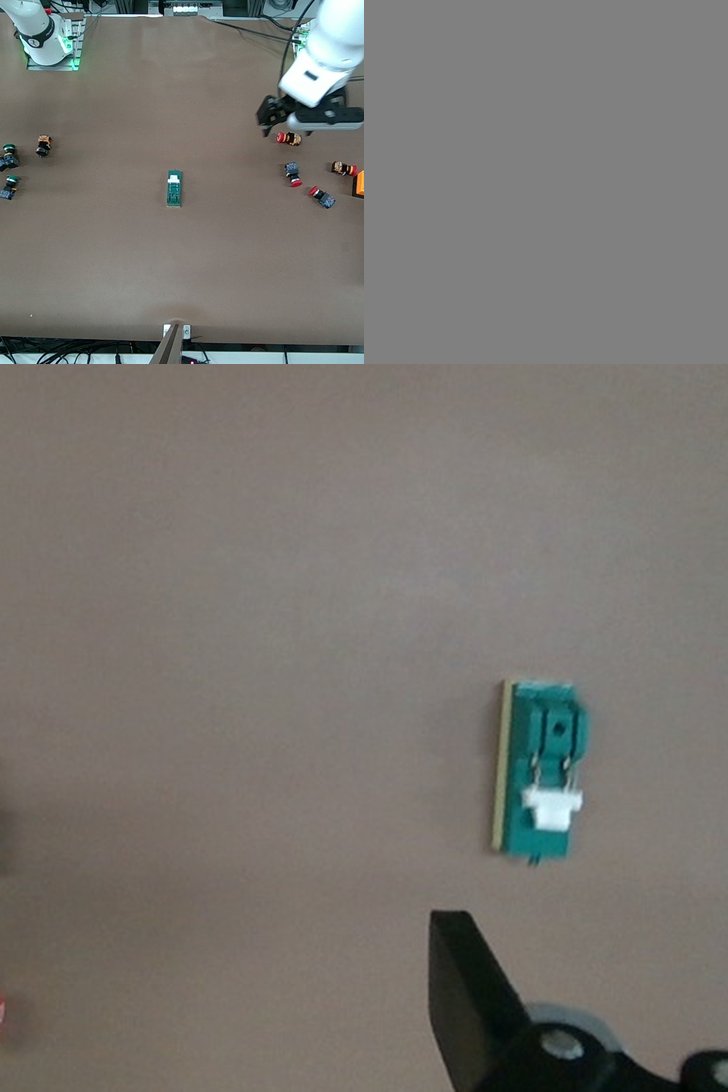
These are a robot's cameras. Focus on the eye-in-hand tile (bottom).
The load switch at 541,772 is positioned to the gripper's right.
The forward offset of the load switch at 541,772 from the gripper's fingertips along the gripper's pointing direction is 15 inches.
